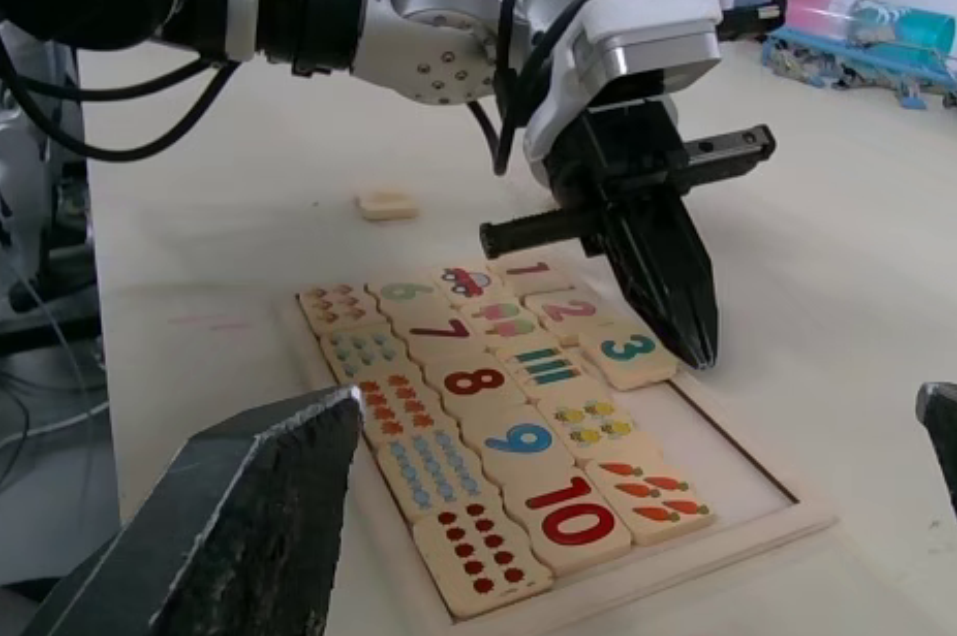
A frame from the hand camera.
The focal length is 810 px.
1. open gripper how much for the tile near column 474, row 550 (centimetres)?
around 2.9 centimetres
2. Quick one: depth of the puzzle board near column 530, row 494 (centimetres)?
around 23.9 centimetres
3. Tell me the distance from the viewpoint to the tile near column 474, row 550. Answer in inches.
around 8.6 inches
